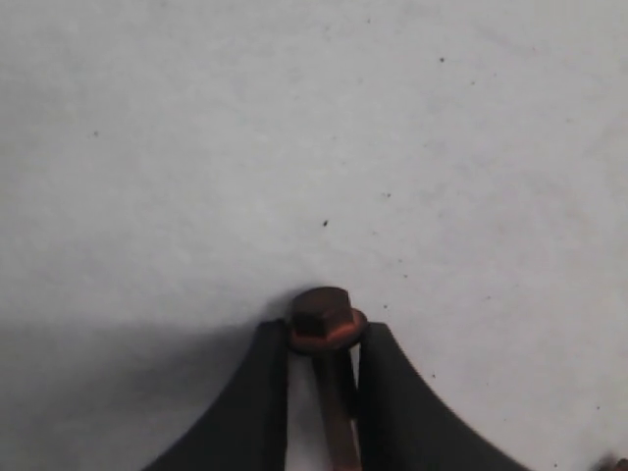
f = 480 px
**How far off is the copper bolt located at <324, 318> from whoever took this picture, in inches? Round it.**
4

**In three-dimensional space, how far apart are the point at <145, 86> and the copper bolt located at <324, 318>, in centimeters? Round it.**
6

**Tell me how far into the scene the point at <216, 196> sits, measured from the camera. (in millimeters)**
110

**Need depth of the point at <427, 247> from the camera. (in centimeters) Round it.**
13

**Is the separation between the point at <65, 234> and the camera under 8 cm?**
No

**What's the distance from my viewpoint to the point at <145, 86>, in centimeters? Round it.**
10

